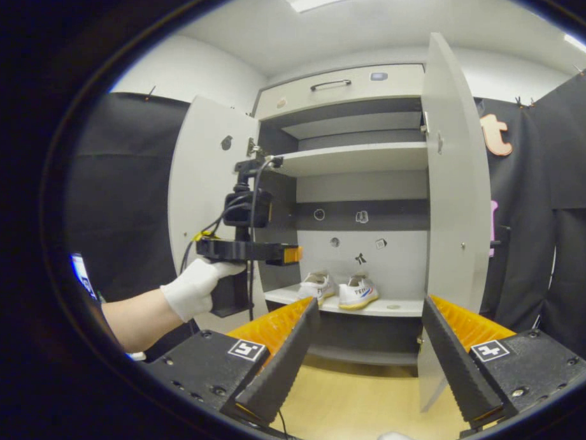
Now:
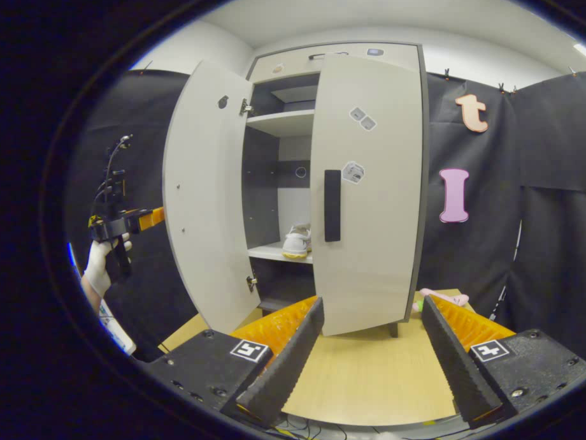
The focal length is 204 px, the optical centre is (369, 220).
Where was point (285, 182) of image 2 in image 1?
[304, 224]
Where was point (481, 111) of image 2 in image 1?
[503, 132]
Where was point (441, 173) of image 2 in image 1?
hidden
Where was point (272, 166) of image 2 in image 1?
[290, 208]
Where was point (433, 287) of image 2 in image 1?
hidden
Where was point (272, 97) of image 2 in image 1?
[284, 134]
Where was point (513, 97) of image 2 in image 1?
[532, 111]
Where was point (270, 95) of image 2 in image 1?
[281, 132]
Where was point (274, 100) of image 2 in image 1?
[286, 137]
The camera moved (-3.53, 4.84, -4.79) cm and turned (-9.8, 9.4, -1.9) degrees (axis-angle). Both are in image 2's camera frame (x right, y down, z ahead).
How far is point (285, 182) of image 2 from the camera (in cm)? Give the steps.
In image 1: (304, 224)
Lens distortion: too large to triangulate
Depth by eye ≈ 76.4 cm
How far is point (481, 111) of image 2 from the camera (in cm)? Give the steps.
In image 1: (503, 132)
Lens distortion: too large to triangulate
Depth by eye ≈ 92.7 cm
